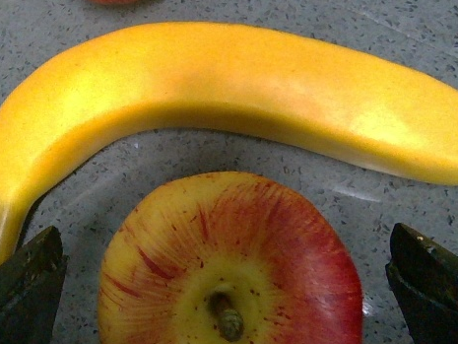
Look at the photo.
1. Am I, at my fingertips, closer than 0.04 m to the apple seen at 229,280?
Yes.
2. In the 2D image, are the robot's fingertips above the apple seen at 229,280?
Yes.
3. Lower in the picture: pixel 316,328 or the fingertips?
Pixel 316,328.
